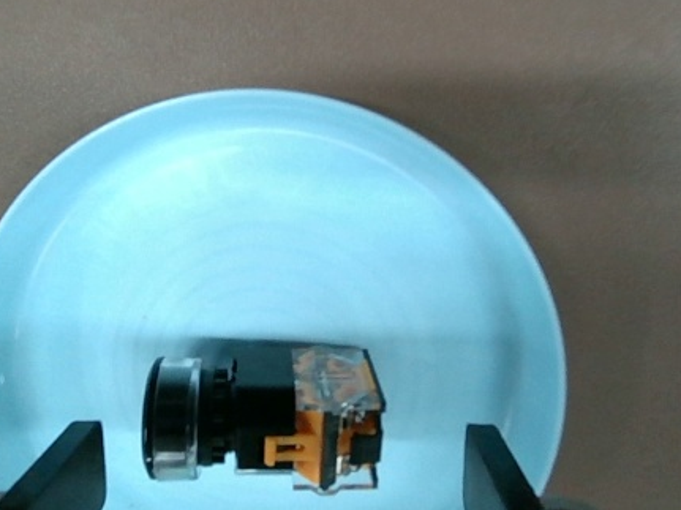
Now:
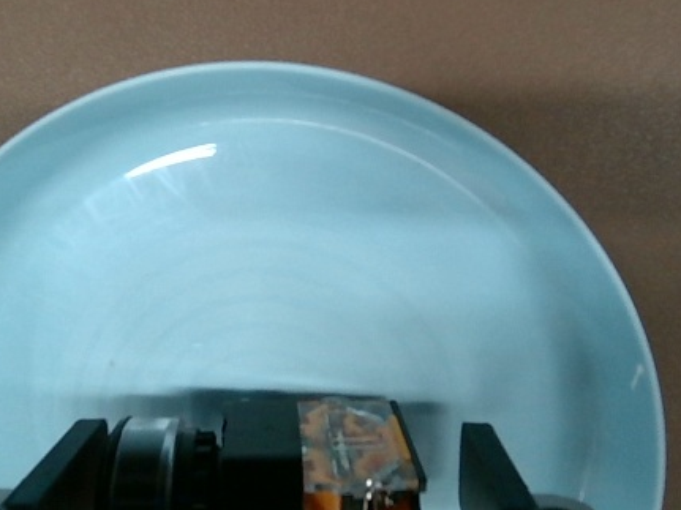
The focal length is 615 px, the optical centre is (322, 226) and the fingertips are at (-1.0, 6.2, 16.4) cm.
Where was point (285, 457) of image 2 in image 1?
[282, 387]
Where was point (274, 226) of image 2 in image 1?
[275, 212]
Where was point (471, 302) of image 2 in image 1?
[426, 275]
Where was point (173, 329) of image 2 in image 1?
[194, 290]
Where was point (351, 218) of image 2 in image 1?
[335, 208]
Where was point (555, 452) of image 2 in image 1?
[488, 390]
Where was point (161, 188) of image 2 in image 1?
[187, 181]
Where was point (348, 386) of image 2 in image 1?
[330, 336]
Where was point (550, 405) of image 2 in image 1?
[485, 354]
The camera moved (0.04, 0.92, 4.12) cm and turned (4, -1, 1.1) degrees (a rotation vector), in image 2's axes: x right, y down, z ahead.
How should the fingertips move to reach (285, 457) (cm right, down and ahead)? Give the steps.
In image 1: (282, 387)
Lens distortion: small
Without the rotation = (282, 387) rotated by (-4, 1, -1.1) degrees = (296, 434)
Shift in y = 434 − 457 = -23 px
Pixels from centre = 434 − 226 = 208 px
Depth = (focal length × move down − pixels from centre × move ahead) / shift = (615 × 0.92 − 208 × 4.12) / (-23) = (565.8 − 856.96) / (-23) = -291.16 / (-23) = 12.7 cm
Right of the camera = (x − centre x) × depth / focal length = (285 − 322) × 12.7 / 615 = -0.8 cm
Down from the camera = (y − centre y) × depth / focal length = (457 − 226) × 12.7 / 615 = 4.8 cm
From the fingertips = (right, down, depth) − fingertips = (-0.8, 4.8, 12.7) − (-1.0, 6.2, 16.4) = (0.2, -1.4, -3.7) cm
Between the fingers? maybe
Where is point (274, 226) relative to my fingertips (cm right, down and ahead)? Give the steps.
In image 1: (275, 212)
Lens distortion: small
Without the rotation = (275, 212) rotated by (-4, 1, -1.1) degrees = (286, 256)
Shift in y = 256 − 226 = 30 px
Pixels from centre = 256 − 226 = 30 px
Depth = (focal length × move down − pixels from centre × move ahead) / shift = (615 × 0.92 − 30 × 4.12) / 30 = (565.8 − 123.6) / 30 = 442.2 / 30 = 14.7 cm
Right of the camera = (x − centre x) × depth / focal length = (274 − 322) × 14.7 / 615 = -1.1 cm
Down from the camera = (y − centre y) × depth / focal length = (226 − 226) × 14.7 / 615 = 0.0 cm
From the fingertips = (right, down, depth) − fingertips = (-1.1, 0.0, 14.7) − (-1.0, 6.2, 16.4) = (-0.1, -6.2, -1.7) cm
Between the fingers? no
